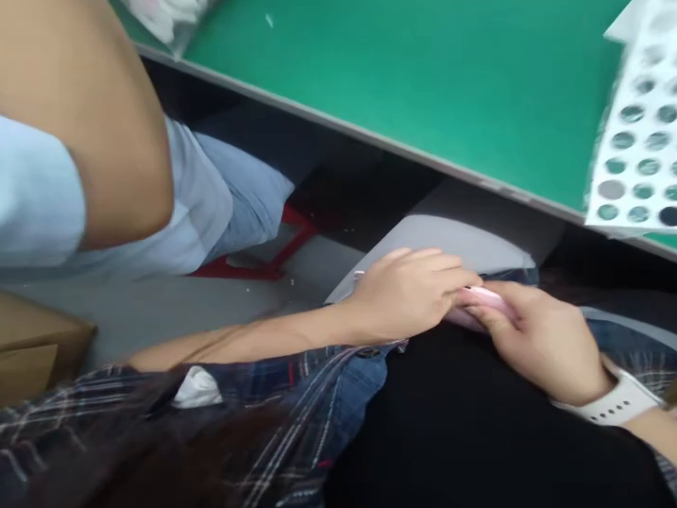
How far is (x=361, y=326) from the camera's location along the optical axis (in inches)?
8.58

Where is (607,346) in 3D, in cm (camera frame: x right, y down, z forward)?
(33.9, 15.3, 33.0)

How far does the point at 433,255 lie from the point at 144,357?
27.0 centimetres

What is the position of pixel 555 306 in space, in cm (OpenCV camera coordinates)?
(16.5, 5.3, 20.7)

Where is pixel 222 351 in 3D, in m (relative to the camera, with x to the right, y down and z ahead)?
(-0.093, 0.104, 0.238)

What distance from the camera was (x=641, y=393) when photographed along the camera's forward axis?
170 millimetres

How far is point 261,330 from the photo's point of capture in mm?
256

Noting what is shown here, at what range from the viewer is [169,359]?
0.245 meters

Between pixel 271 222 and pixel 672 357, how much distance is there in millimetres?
586

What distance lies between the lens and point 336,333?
8.74 inches

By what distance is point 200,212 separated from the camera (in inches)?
15.02

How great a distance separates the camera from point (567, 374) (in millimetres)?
188

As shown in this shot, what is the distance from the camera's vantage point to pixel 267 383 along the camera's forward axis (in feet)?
0.515

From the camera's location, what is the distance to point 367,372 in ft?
0.479
